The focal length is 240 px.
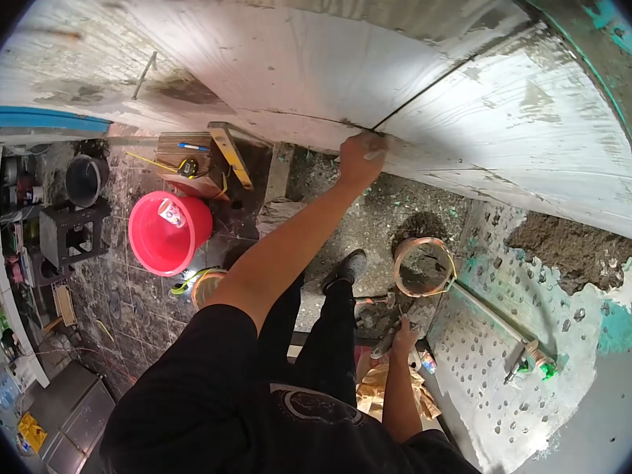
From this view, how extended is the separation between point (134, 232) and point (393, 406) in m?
1.14

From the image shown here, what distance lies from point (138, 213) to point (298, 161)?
30.34 inches

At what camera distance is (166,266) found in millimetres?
955

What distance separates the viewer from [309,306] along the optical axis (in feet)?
3.95

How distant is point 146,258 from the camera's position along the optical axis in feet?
2.90

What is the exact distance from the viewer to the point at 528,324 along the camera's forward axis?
0.58 m

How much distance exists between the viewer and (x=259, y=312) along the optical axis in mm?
285

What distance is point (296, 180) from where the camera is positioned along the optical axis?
107.2 centimetres

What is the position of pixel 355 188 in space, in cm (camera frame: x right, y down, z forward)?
(5.9, -7.1, 35.2)

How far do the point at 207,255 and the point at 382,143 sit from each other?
110.5cm

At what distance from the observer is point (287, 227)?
32.0cm

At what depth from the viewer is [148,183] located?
1.11 meters

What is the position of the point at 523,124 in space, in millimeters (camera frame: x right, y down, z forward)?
(207, -115, 157)

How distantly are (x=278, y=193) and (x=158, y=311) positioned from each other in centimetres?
112.9

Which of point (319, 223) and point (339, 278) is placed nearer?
point (319, 223)

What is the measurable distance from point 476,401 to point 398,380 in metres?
0.70

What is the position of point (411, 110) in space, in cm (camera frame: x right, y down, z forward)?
(11.2, -15.0, 24.5)

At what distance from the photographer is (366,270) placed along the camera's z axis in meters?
1.17

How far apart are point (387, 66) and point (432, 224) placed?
3.727 ft

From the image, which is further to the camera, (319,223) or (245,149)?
(245,149)
